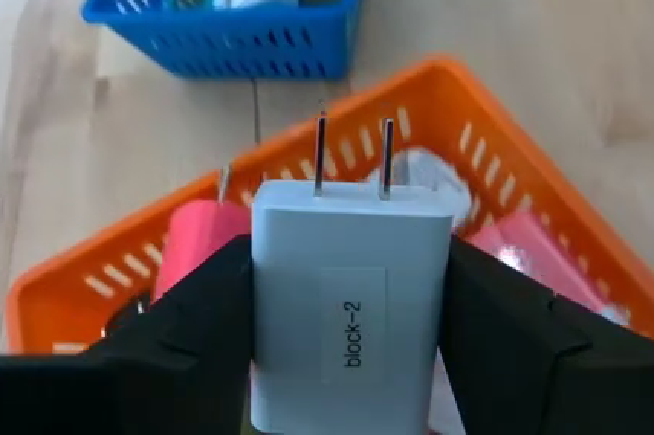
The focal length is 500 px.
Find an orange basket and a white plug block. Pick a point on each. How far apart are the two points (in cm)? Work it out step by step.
Orange basket: pixel (74, 289), depth ≈ 15.0 cm
White plug block: pixel (349, 246), depth ≈ 8.3 cm
Gap across the image ≈ 8.1 cm
Depth gap = 15.0 - 8.3 = 6.7 cm
Straight-line distance = √(gap across the image² + depth gap²) = √(8.1² + 6.7²) = 10.5 cm
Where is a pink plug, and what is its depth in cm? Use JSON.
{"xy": [210, 222], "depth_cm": 11.8}
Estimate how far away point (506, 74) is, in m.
0.20
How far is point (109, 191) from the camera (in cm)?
22.4
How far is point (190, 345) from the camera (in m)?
0.06
